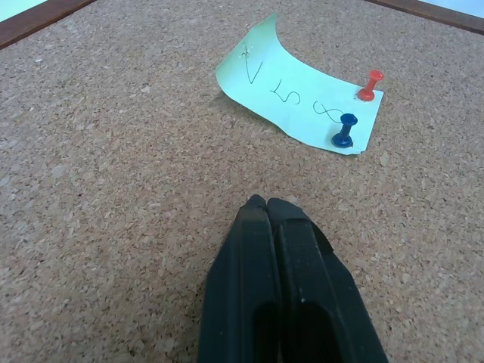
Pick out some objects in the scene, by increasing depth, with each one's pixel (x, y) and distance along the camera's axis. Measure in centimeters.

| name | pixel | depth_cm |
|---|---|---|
| blue push pin | [342, 139] | 12.6 |
| light green paper note | [308, 103] | 14.3 |
| red push pin | [367, 94] | 14.6 |

